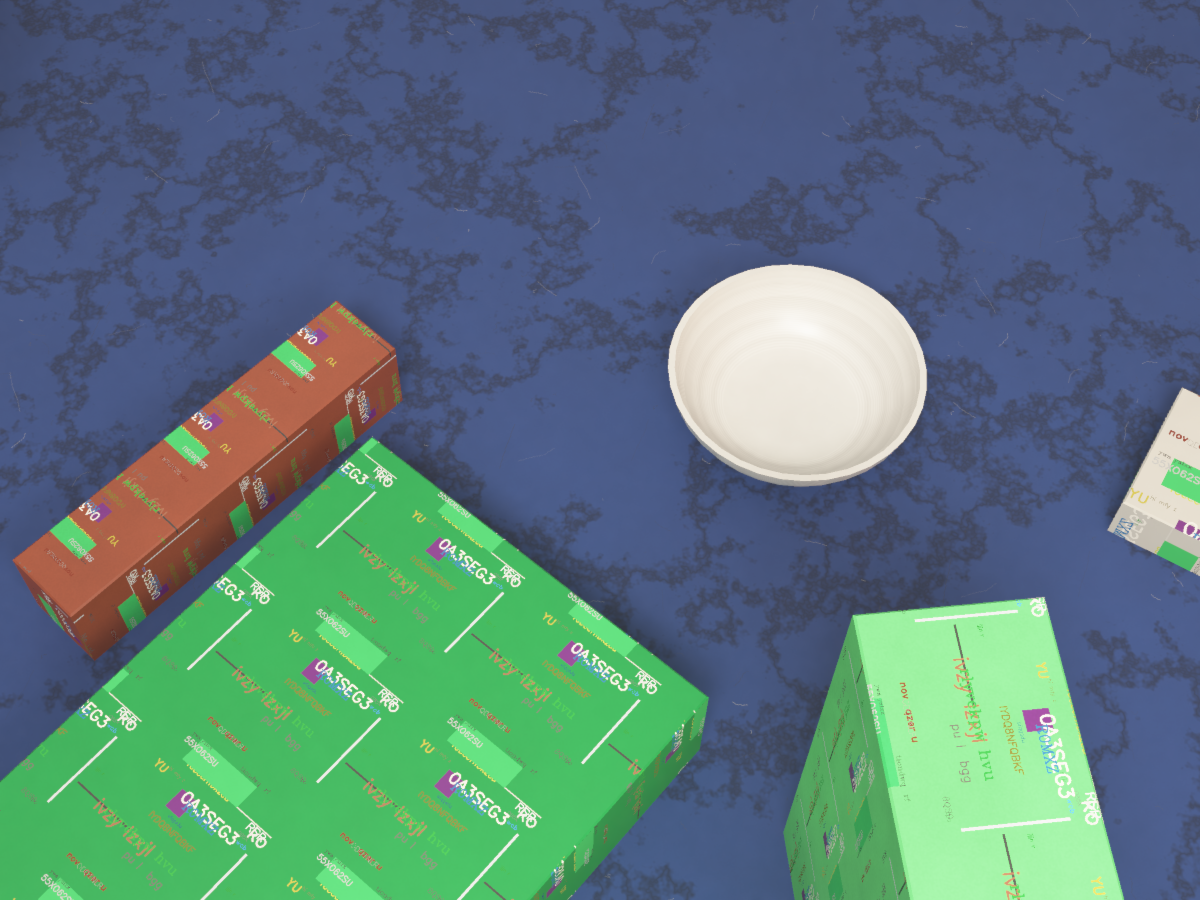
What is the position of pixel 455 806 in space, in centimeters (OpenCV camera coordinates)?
(-5.5, 13.5, 67.6)

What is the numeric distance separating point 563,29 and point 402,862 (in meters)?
0.482

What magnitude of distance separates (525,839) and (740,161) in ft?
1.293

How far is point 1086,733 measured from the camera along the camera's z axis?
2.483 ft

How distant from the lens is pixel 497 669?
705 millimetres

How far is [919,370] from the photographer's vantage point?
81.0cm

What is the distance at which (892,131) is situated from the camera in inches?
36.45

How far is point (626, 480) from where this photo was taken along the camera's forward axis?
32.13 inches

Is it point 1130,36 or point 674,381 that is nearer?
point 674,381

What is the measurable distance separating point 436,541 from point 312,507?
54 millimetres

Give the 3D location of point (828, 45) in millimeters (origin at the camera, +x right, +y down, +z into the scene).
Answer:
(122, -216, 956)

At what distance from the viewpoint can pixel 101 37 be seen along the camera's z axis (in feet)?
3.116

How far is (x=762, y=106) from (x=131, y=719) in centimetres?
45.7

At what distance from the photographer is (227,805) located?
0.675 m

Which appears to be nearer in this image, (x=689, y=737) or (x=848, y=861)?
(x=848, y=861)

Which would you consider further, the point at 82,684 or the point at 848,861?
the point at 82,684

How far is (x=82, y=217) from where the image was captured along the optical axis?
888mm
